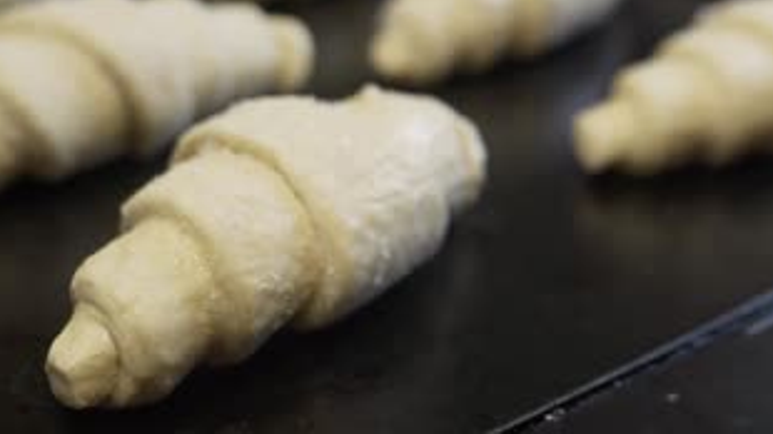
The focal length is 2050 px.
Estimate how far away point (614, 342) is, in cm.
49.0
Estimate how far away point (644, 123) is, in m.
0.572
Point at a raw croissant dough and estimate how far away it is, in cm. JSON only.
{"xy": [265, 238], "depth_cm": 45.9}
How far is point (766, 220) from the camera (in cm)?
56.0
